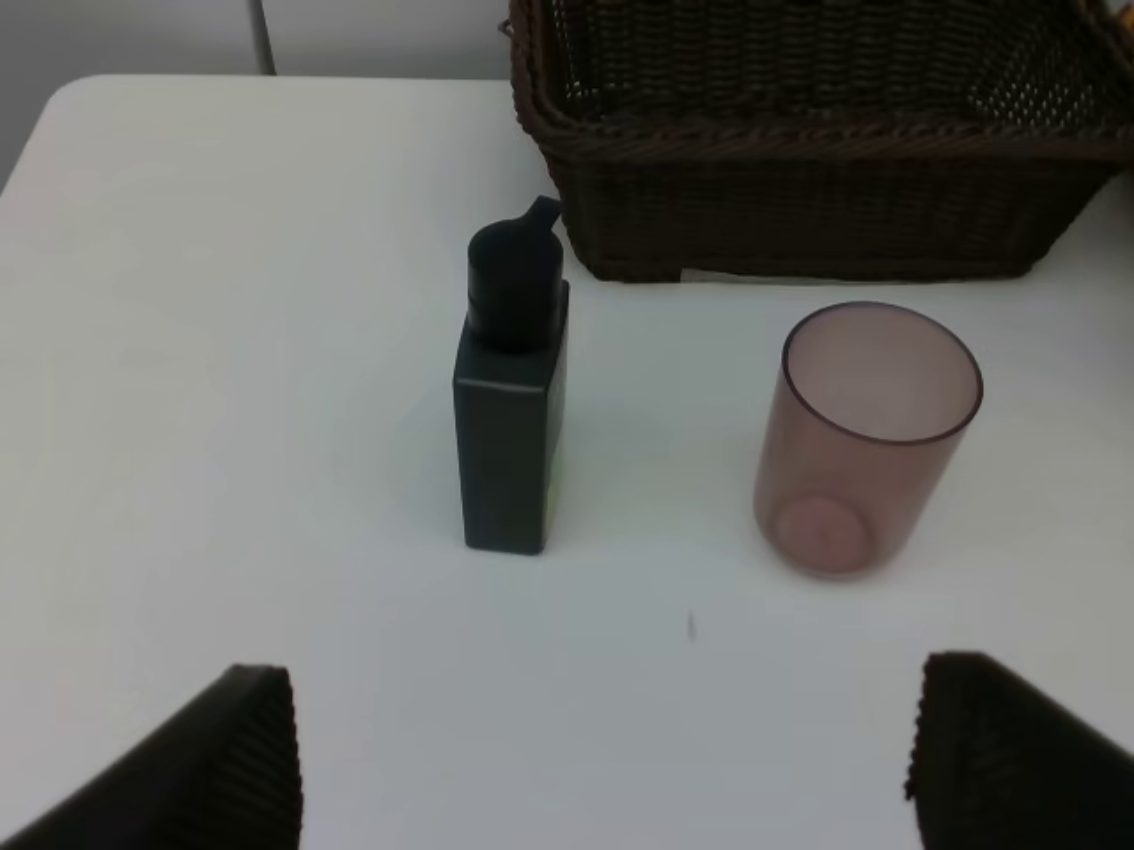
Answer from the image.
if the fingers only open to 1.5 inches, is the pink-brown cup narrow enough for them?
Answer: Nope.
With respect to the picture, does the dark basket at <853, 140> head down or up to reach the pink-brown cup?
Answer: Down.
